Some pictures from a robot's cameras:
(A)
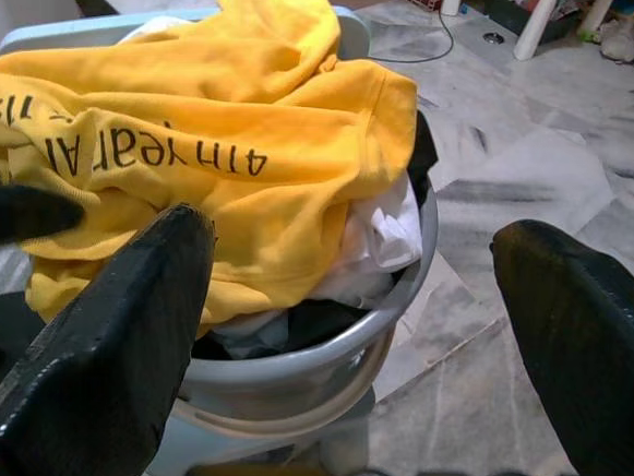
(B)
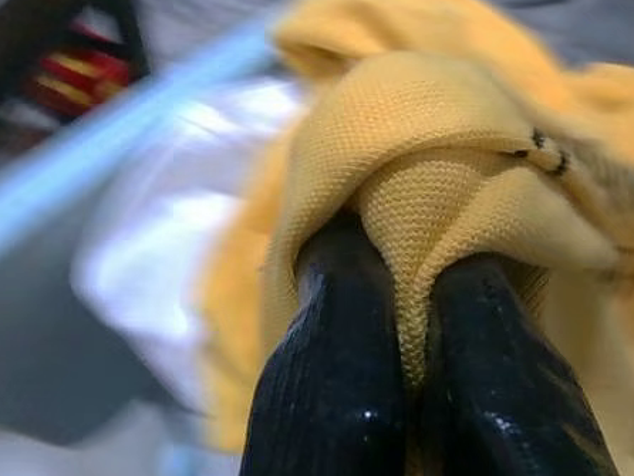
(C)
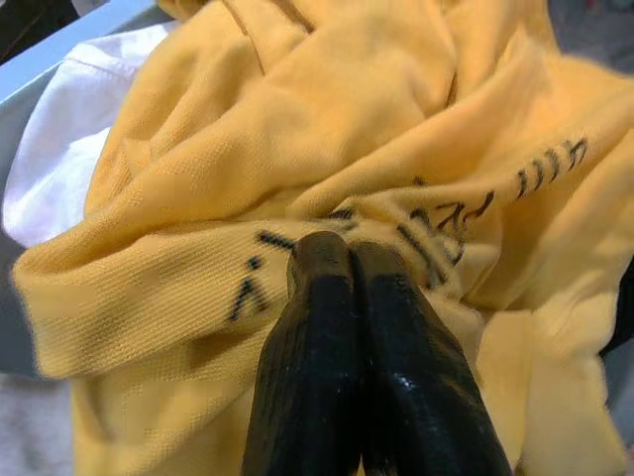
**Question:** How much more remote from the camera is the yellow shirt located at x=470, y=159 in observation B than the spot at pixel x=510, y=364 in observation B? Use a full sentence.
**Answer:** The yellow shirt located at x=470, y=159 in observation B is more remote from the camera than the spot at pixel x=510, y=364 in observation B by 2.1 centimeters.

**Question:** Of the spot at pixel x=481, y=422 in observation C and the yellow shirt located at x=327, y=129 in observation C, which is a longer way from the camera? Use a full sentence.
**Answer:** Of the spot at pixel x=481, y=422 in observation C and the yellow shirt located at x=327, y=129 in observation C, the more distant from the viewpoint is the yellow shirt located at x=327, y=129 in observation C.

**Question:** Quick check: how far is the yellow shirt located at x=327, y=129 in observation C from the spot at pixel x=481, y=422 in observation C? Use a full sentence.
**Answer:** The distance from the yellow shirt located at x=327, y=129 in observation C to the spot at pixel x=481, y=422 in observation C is 9.6 centimeters.

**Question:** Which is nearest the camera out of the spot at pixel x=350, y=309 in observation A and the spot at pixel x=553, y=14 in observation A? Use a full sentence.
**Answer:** Looking at the spot at pixel x=350, y=309 in observation A and the spot at pixel x=553, y=14 in observation A, what sits nearer the lens is the spot at pixel x=350, y=309 in observation A.

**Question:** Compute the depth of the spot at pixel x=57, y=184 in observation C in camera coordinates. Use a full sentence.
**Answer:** The distance between the lens and the spot at pixel x=57, y=184 in observation C is 18.3 centimeters.

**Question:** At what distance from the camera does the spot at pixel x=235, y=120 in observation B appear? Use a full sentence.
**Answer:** The depth of the spot at pixel x=235, y=120 in observation B is 27.7 centimeters.

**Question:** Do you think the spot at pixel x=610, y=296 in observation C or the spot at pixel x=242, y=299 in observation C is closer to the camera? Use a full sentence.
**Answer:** Between the spot at pixel x=610, y=296 in observation C and the spot at pixel x=242, y=299 in observation C, the one that comes first in depth is the spot at pixel x=242, y=299 in observation C.

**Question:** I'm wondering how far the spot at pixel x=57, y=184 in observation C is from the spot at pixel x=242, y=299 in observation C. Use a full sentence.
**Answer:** The straight-line distance between the spot at pixel x=242, y=299 in observation C and the spot at pixel x=57, y=184 in observation C is 13.8 centimeters.

